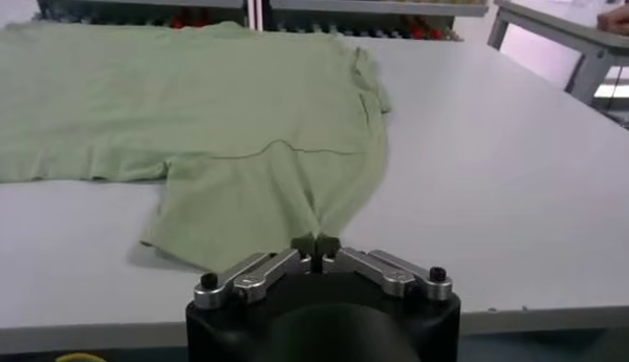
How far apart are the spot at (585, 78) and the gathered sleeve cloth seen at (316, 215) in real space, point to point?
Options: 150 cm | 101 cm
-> 101 cm
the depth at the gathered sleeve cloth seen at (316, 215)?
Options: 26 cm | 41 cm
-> 26 cm
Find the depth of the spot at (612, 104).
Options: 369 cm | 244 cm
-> 244 cm
